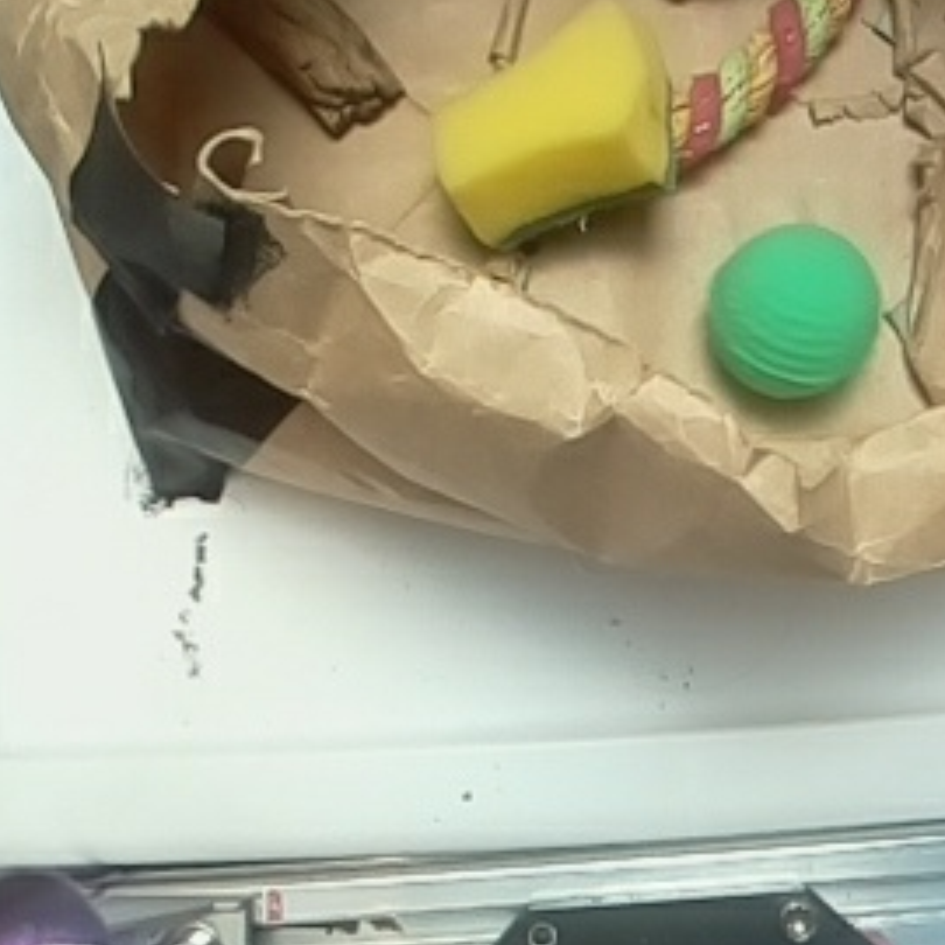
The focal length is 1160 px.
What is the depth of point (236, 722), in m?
0.29
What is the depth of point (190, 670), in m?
0.29
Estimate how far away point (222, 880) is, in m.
0.29
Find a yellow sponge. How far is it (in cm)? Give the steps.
Pixel: (565, 134)
Endpoints: (438, 167), (667, 81)
Size in pixels = sqrt((667 - 438)**2 + (167 - 81)**2) = 245 px
Real size ~ 5.6 cm
Depth = focal length * real size / size in pixels = 1160 * 5.6 / 245 = 26.5 cm
